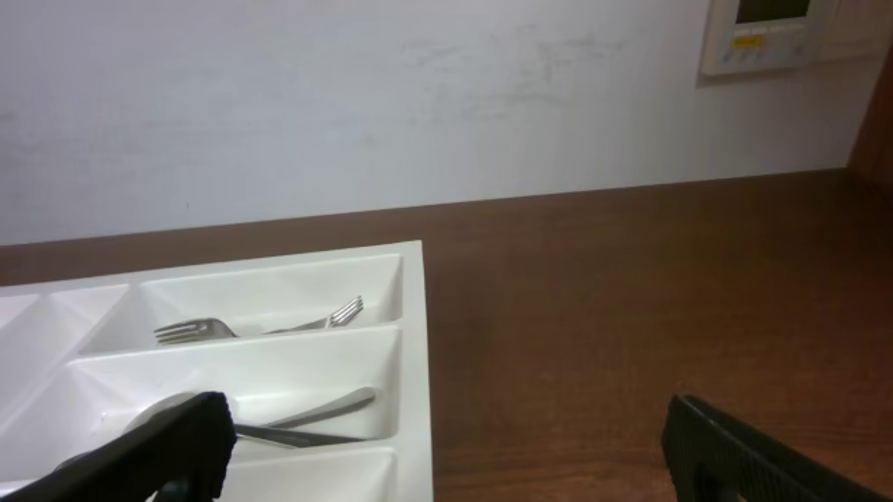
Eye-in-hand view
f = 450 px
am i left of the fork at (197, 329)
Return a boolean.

False

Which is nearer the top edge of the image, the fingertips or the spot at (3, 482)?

The fingertips

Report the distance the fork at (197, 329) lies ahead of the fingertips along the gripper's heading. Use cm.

About 25.2 centimetres

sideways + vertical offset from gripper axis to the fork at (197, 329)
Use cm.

Left: 21.4 centimetres; down: 15.4 centimetres

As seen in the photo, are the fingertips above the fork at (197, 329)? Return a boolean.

False

